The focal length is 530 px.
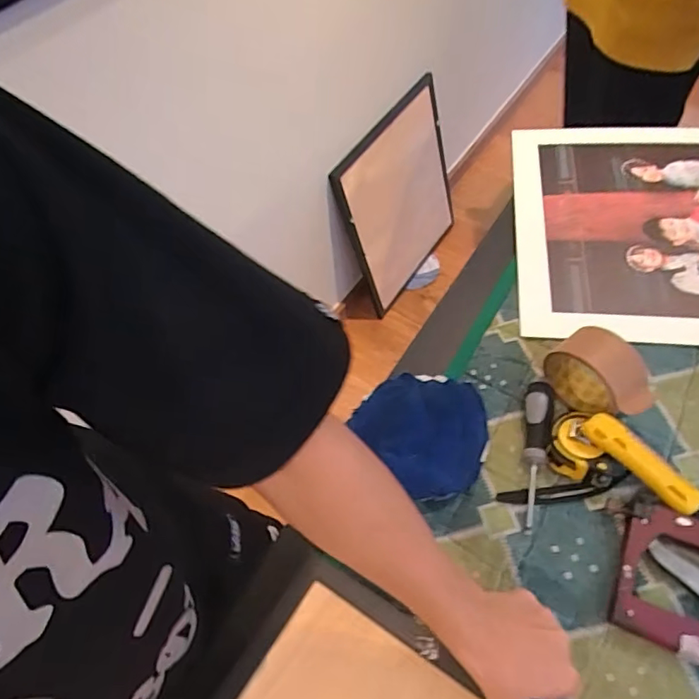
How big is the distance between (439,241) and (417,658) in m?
1.486

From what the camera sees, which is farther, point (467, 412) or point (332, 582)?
point (467, 412)

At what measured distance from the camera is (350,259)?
1.530 metres

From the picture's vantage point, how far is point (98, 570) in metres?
0.258

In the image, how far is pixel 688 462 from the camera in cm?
54.9

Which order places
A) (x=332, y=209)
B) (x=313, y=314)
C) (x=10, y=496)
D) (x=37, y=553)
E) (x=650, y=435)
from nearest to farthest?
(x=10, y=496)
(x=37, y=553)
(x=313, y=314)
(x=650, y=435)
(x=332, y=209)

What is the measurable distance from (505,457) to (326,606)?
0.238m

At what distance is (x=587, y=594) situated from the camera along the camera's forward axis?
1.607 feet

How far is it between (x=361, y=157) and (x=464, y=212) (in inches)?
28.02

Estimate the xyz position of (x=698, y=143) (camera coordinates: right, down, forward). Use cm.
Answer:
(52.2, -30.8, 79.3)

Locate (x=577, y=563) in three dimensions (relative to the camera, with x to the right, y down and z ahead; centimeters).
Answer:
(21.7, 20.3, 50.3)

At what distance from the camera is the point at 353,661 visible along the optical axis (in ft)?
1.548

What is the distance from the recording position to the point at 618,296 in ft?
2.164

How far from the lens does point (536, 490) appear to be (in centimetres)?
54.7

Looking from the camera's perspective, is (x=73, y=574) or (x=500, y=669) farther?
(x=500, y=669)

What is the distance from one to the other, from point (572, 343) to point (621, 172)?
37.6cm

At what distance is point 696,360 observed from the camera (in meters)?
0.610

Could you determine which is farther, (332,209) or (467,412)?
(332,209)

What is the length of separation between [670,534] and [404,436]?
26.4 centimetres

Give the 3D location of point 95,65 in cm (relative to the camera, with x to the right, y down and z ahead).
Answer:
(-37.3, -41.8, 78.1)

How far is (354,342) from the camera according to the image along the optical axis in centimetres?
162.4

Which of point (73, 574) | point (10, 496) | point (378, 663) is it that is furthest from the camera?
point (378, 663)

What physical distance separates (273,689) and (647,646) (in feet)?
1.071
